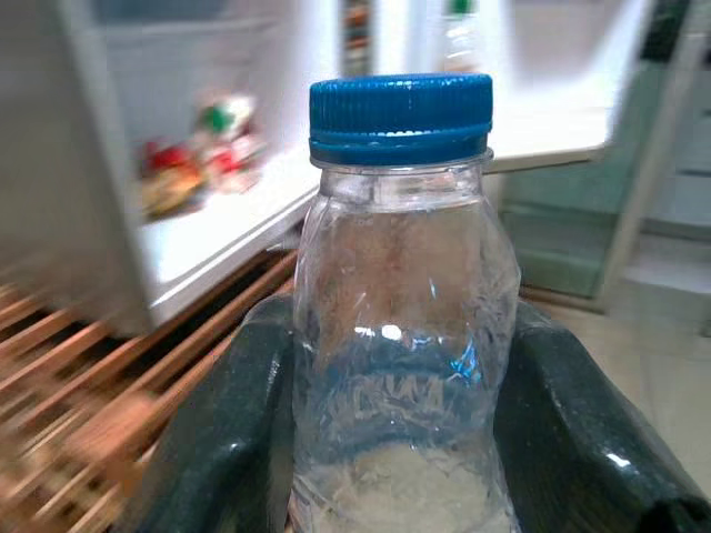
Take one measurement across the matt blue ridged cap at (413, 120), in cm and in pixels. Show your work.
True size ~ 2.8 cm
Edges: (310, 120), (492, 120)
Size in the image = 492 - 310 = 182 px
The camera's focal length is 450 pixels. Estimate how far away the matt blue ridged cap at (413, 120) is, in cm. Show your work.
Depth = focal length * true size / size in the image = 450 * 2.8 / 182 = 6.9 cm
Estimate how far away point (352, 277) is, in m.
0.074
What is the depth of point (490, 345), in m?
0.075
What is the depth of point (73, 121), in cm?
27.2
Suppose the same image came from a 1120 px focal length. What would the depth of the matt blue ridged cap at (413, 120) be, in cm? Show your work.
Depth = focal length * true size / size in the image = 1120 * 2.8 / 182 = 17.2 cm
